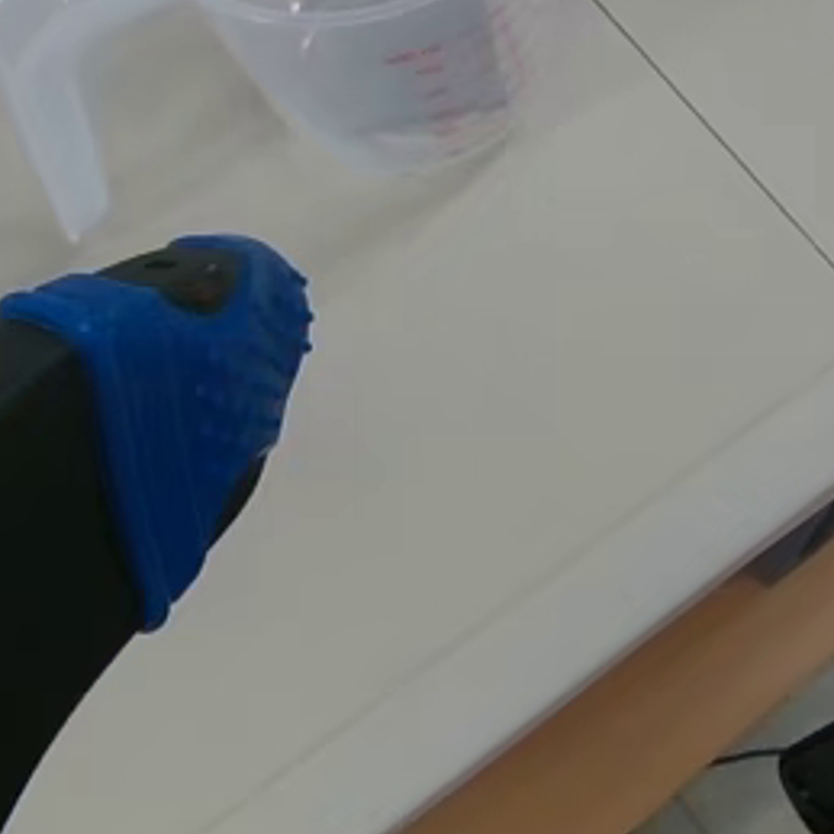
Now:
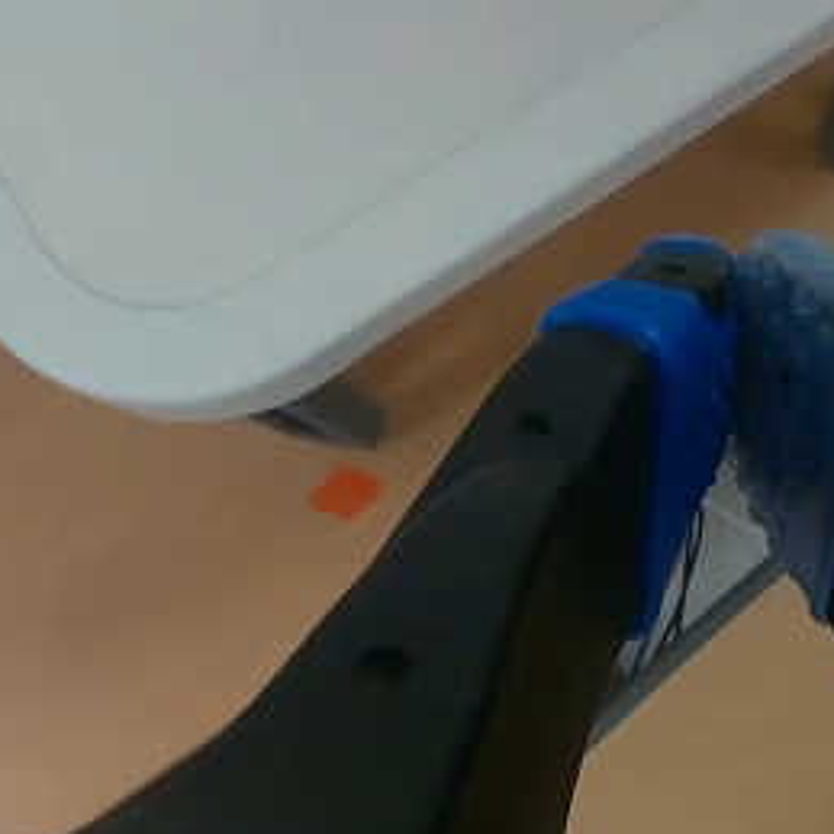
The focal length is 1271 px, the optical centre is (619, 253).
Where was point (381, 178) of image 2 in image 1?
[257, 758]
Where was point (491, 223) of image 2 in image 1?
[381, 809]
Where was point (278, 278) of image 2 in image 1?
out of view
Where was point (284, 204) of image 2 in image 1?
[146, 794]
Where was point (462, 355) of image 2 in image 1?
hidden
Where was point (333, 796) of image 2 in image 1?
on the gripper
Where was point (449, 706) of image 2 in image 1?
on the gripper
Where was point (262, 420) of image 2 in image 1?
out of view
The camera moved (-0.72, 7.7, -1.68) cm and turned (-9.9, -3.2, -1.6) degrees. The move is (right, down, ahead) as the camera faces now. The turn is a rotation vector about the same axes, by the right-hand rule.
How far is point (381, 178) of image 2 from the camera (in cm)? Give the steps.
In image 1: (257, 758)
Lens distortion: small
Without the rotation = (257, 758) rotated by (9.9, 3.2, 1.6) degrees = (339, 504)
Parallax in y = 504 - 178 = 326 px
Pixels from centre = 504 - 253 = 251 px
Depth = (focal length * move down - pixels from centre * move ahead) / parallax = (1271 * 7.7 - 251 * (-1.68)) / 326 = (9786.7 - (-421.68)) / 326 = 10208.38 / 326 = 31.3 cm
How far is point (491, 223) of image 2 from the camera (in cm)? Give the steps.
In image 1: (381, 809)
Lens distortion: small
Without the rotation = (381, 809) rotated by (9.9, 3.2, 1.6) degrees = (454, 555)
Parallax in y = 555 - 223 = 332 px
Pixels from centre = 555 - 253 = 302 px
Depth = (focal length * move down - pixels from centre * move ahead) / parallax = (1271 * 7.7 - 302 * (-1.68)) / 332 = (9786.7 - (-507.36)) / 332 = 10294.06 / 332 = 31.0 cm
